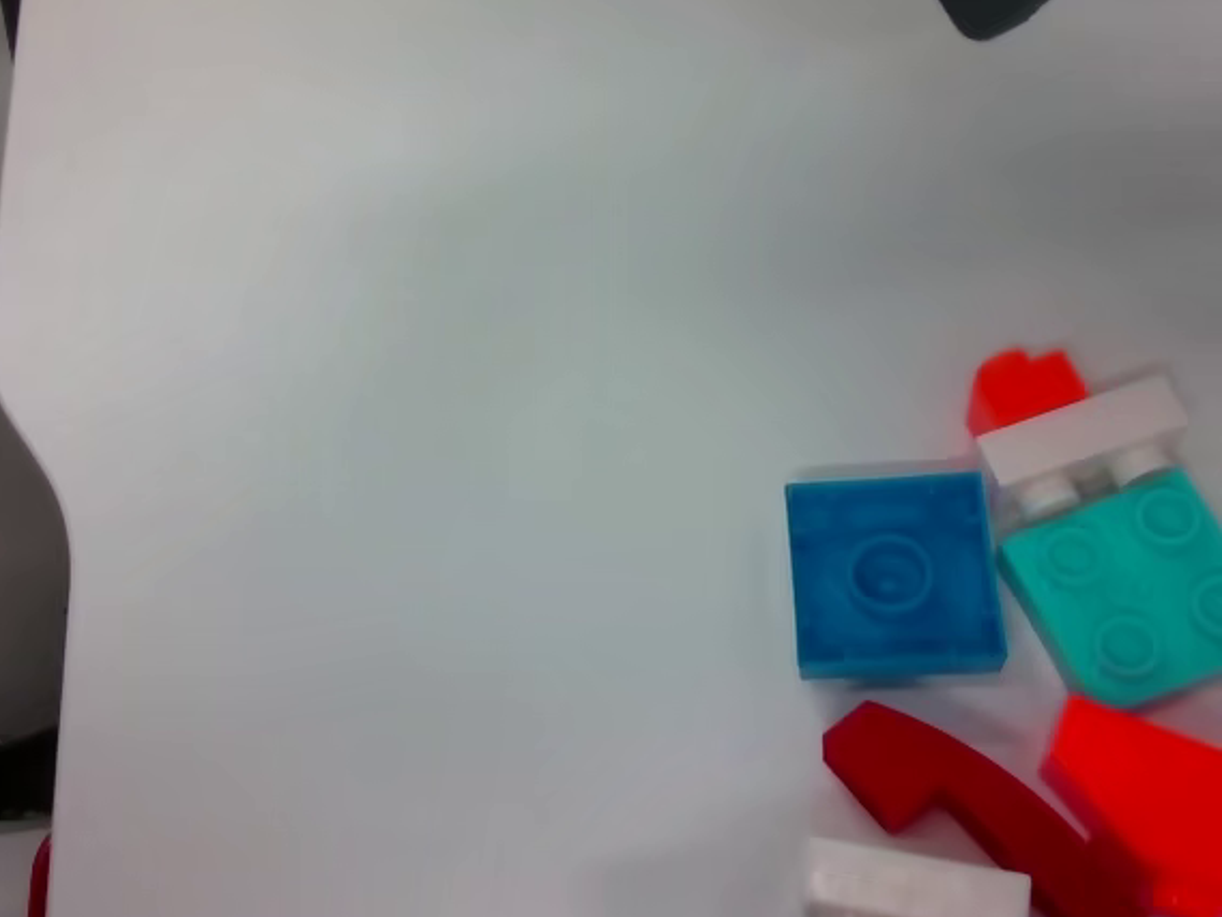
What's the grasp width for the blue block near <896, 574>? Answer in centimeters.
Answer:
about 3.2 cm
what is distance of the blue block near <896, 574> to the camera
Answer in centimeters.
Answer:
about 21.2 cm
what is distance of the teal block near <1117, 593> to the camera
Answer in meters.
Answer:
about 0.204 m
